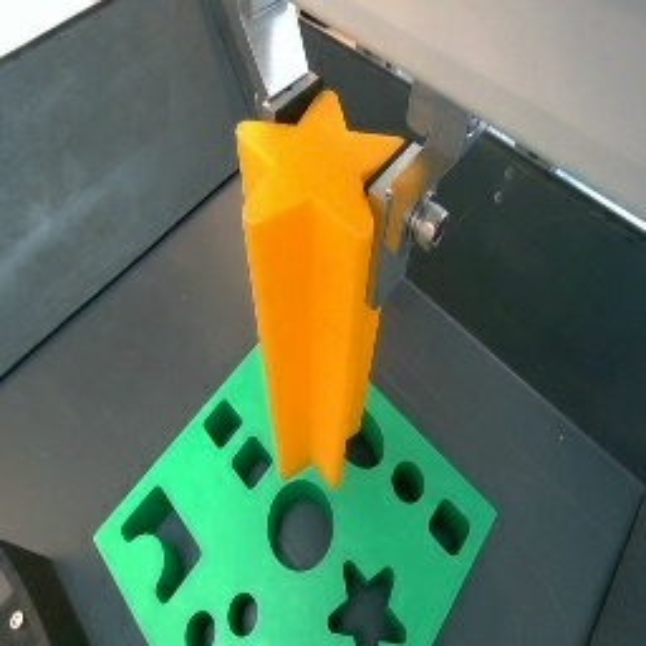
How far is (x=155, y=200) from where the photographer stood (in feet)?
1.66

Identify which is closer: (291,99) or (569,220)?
(291,99)

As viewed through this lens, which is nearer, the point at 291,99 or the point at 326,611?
the point at 291,99

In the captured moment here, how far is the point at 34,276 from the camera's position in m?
0.44

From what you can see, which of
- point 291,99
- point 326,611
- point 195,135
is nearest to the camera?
point 291,99

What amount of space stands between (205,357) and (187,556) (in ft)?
0.51

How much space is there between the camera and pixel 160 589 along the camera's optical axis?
0.30 meters

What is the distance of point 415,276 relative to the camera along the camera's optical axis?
46.4cm

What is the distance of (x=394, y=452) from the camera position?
0.34m

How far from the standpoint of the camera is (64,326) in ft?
1.51

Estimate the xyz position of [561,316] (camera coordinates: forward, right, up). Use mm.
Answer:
(344, 216, 4)

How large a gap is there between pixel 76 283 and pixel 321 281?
445mm

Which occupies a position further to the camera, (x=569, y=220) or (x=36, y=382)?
(x=36, y=382)

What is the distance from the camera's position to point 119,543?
0.31 m

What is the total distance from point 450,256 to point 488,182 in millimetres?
84

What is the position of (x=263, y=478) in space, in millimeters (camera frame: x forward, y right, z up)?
(330, -44, -98)

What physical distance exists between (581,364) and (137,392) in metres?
0.44

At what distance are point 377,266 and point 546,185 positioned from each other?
0.24 metres

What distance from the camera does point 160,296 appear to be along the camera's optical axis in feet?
1.56

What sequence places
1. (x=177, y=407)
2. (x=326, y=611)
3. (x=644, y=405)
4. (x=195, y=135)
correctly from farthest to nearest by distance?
1. (x=195, y=135)
2. (x=177, y=407)
3. (x=644, y=405)
4. (x=326, y=611)

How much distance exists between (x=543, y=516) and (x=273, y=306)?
0.35 metres

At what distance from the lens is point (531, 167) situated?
29.8 cm

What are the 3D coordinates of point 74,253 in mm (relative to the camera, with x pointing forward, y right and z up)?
(460, -284, 61)
